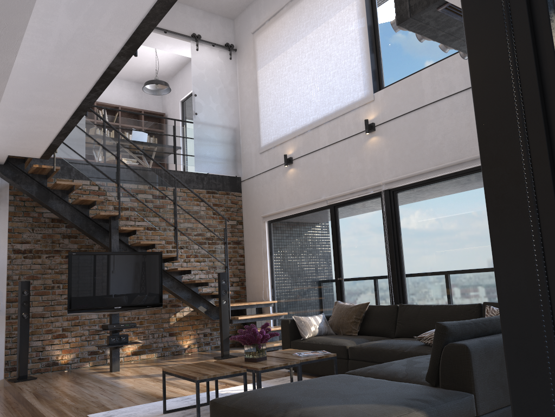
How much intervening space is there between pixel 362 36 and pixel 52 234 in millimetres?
4996

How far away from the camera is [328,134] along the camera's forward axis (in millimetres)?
6792

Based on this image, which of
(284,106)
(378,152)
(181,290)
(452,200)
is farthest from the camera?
(284,106)

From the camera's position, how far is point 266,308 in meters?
7.86

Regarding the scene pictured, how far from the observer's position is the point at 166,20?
8273 millimetres

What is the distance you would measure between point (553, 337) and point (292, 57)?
283 inches

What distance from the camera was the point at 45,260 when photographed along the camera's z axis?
21.6 ft

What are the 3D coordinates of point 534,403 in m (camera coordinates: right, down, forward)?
(0.47, 0.35, 0.89)

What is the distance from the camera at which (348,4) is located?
6551 millimetres

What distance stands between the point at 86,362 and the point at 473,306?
5.16 metres

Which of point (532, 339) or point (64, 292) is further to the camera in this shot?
point (64, 292)

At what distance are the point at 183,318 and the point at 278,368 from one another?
168 inches

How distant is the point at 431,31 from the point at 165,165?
904cm

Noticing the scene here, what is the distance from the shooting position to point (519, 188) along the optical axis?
93 cm

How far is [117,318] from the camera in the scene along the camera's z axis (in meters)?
6.24

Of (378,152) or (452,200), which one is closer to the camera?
(452,200)

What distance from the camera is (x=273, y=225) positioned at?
7.89 meters

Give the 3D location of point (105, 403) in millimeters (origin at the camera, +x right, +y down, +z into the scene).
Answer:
(-1550, 1683, 4328)

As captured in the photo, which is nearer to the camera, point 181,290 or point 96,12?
point 96,12

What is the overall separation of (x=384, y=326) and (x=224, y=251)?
286cm

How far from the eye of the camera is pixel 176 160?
26.3ft

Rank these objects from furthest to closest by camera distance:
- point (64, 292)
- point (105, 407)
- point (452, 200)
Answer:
point (64, 292) > point (452, 200) > point (105, 407)

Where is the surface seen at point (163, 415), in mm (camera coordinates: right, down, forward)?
(-885, 1547, 3729)
